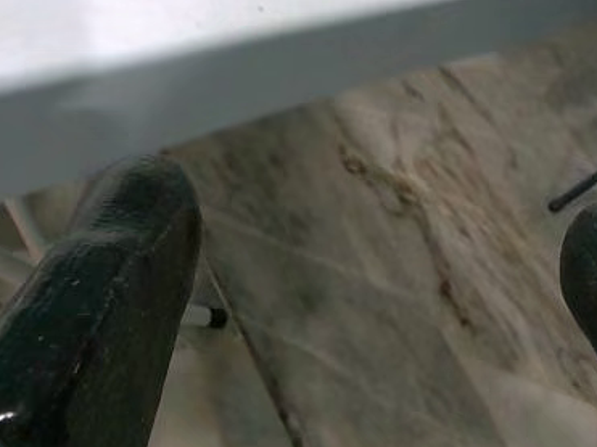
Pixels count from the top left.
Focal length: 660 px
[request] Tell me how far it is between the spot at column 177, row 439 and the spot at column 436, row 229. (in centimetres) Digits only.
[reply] 56.1
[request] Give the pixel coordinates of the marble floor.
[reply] column 432, row 278
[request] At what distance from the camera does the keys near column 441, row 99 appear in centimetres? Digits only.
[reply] Keys not found
